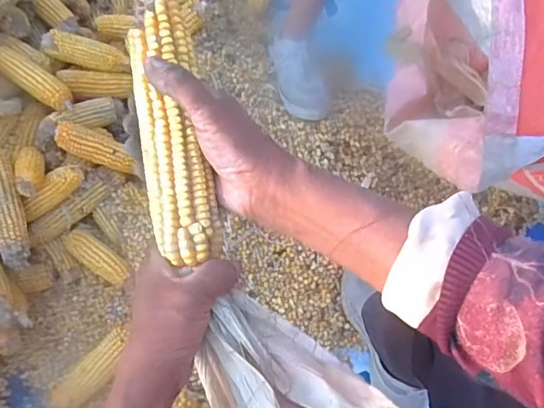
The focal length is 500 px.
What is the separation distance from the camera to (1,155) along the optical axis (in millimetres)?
748

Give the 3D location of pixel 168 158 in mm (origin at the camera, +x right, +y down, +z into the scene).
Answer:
(-69, -30, 340)

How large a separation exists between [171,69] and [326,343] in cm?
55.6

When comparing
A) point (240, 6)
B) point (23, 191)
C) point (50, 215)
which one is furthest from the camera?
point (240, 6)

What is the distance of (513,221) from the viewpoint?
804 millimetres

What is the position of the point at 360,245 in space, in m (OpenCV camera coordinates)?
(0.057, 0.027, 0.318)

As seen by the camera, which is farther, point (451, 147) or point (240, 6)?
point (240, 6)

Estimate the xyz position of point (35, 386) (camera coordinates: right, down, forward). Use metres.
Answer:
(-0.377, 0.292, 0.783)

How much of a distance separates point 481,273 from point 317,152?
527 mm

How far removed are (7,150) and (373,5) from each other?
2.410 feet

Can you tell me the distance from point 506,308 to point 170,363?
202 millimetres

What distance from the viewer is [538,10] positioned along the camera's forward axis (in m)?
0.471

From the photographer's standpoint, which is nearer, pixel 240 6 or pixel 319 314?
pixel 319 314

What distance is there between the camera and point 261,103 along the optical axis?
0.891 meters

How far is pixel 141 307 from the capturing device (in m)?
0.321

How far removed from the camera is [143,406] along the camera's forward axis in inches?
11.10

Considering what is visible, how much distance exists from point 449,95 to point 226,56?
15.75 inches

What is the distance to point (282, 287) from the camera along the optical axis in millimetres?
798

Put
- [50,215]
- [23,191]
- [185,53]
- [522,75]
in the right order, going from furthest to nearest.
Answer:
1. [50,215]
2. [23,191]
3. [522,75]
4. [185,53]

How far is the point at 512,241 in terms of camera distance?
0.978 feet

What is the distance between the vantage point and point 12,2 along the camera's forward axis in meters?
0.845

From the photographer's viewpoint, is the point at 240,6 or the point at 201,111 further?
the point at 240,6

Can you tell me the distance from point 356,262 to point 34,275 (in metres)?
0.677
